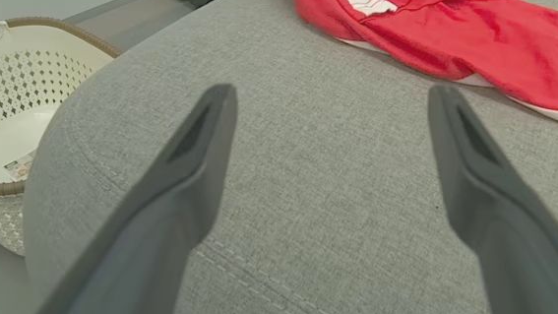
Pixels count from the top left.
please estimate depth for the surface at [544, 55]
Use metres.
The camera is 0.300 metres from the surface at [544, 55].
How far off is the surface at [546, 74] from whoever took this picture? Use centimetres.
Its depth is about 29.2 centimetres.
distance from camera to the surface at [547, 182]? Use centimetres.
Somewhere near 24.5 centimetres.
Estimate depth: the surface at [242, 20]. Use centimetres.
It's roughly 34.5 centimetres from the lens.
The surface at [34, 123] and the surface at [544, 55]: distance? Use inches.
Roughly 27.8 inches in a straight line.
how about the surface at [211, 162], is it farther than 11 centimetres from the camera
no
